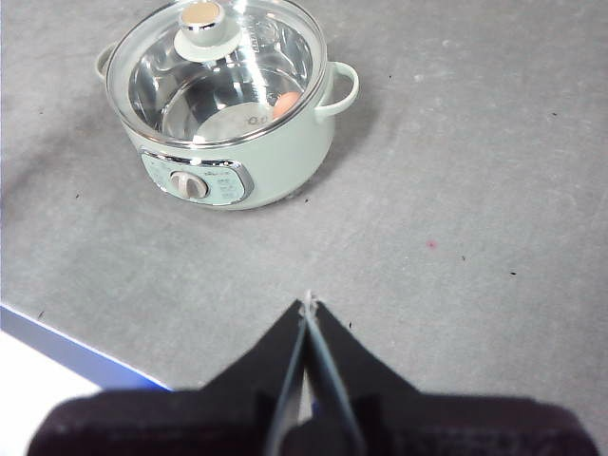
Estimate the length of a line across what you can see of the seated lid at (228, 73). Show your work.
Real size: about 23.1 cm
Edge pixels: (107, 73), (322, 73)
Size in the image = 322 - 107 = 215 px
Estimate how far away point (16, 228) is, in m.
0.537
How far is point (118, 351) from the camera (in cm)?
45.5
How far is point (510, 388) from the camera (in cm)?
40.6
